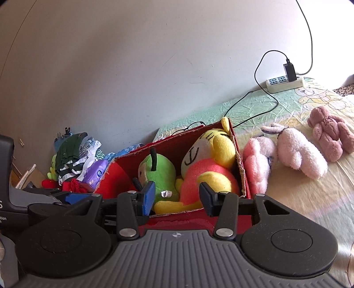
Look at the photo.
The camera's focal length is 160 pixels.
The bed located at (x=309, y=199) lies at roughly 20.5 cm from the camera.
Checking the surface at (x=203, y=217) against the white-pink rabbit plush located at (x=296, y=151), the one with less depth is the surface at (x=203, y=217).
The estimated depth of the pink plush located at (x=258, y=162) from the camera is 25.0 cm.
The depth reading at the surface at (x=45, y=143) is 103.7 cm.
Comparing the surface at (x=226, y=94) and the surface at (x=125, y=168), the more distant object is the surface at (x=226, y=94).
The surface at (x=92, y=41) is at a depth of 59.9 cm.
